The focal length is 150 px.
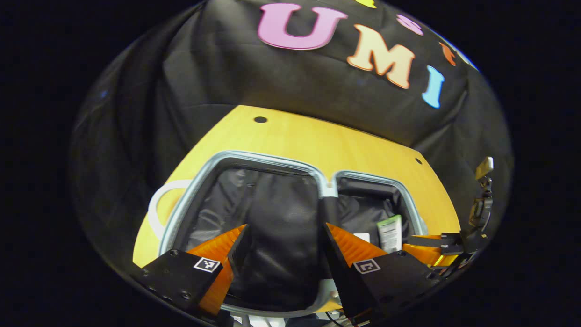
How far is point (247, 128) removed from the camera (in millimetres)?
472

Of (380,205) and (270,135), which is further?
(270,135)

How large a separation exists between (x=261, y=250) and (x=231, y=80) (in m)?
0.642

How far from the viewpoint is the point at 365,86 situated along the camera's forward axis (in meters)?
0.476

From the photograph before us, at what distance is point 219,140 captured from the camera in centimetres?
39.5

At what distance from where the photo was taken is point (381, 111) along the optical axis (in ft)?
1.811

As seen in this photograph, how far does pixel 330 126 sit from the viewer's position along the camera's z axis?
23.96 inches

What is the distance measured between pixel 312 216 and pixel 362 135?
556mm

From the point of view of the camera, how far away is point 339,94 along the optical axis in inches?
20.34

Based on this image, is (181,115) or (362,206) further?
(181,115)

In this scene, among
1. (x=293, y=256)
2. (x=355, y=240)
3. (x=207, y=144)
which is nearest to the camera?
(x=355, y=240)

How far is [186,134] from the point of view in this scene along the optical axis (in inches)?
24.09

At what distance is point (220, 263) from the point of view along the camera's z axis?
0.062m

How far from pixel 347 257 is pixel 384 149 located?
650mm

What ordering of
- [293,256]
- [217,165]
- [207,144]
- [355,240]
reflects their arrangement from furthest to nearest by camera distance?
[207,144]
[217,165]
[293,256]
[355,240]

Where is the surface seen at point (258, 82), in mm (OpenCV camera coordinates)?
(-126, -364, 502)

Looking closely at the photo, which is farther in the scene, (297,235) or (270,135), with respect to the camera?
(270,135)

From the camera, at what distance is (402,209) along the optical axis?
0.892 feet

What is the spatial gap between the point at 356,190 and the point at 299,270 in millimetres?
216

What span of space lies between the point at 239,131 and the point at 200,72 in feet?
1.246

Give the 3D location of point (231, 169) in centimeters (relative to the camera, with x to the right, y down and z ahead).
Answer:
(-11.5, 1.2, 27.6)

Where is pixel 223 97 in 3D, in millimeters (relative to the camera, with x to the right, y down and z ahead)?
(-288, -327, 540)

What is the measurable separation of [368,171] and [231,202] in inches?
15.96
